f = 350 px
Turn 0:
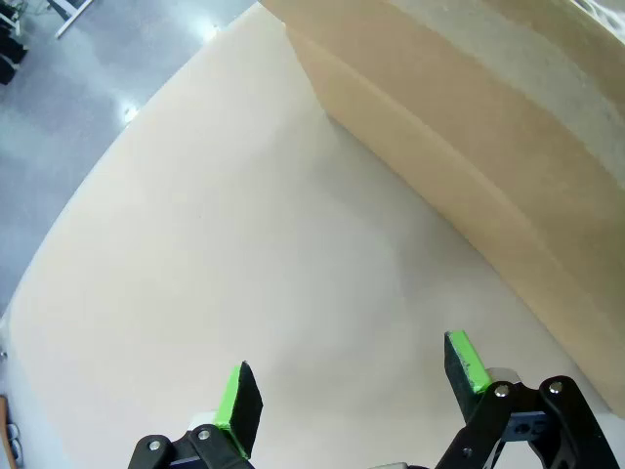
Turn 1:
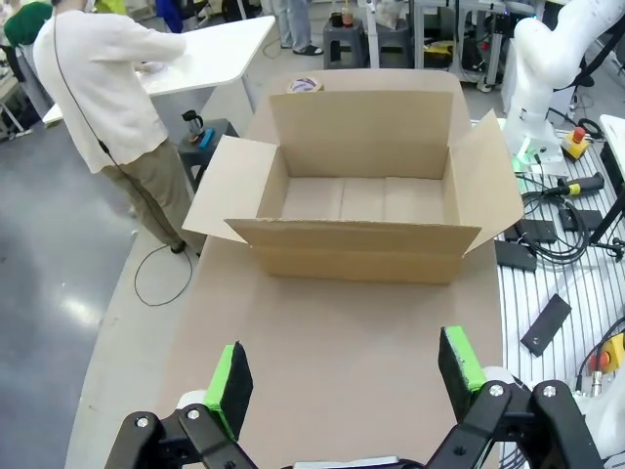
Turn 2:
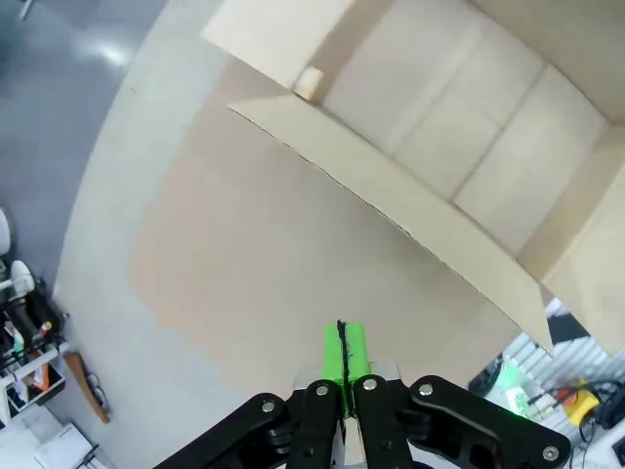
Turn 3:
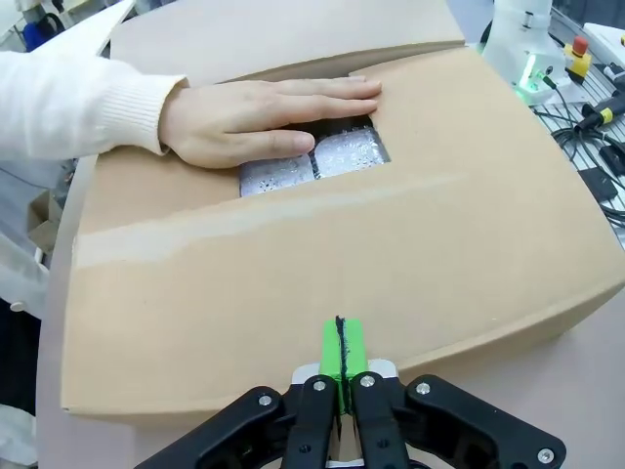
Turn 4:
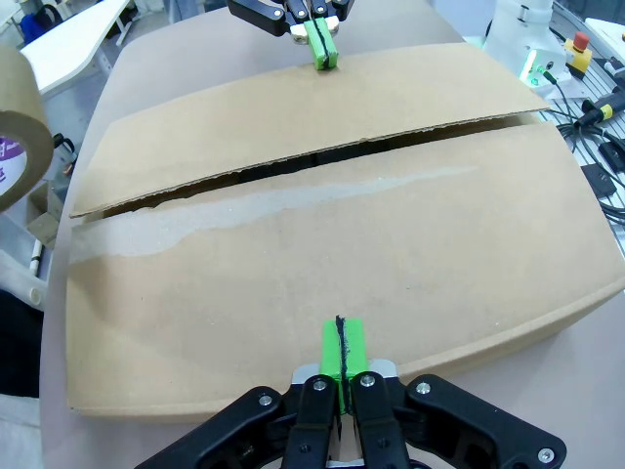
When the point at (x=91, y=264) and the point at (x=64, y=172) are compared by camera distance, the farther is the point at (x=64, y=172).
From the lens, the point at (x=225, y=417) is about 9.0 centimeters away.
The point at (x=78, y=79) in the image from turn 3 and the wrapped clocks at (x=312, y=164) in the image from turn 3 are 20.2 centimeters apart.
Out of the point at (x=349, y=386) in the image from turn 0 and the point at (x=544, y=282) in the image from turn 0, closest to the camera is the point at (x=544, y=282) in the image from turn 0.
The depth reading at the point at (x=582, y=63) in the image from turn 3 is 55.8 centimeters.
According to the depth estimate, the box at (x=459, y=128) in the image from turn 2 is 41.2 centimeters from the camera.
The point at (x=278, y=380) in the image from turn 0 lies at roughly 24.6 centimeters from the camera.
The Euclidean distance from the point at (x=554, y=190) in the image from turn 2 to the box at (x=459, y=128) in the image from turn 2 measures 15.6 centimeters.
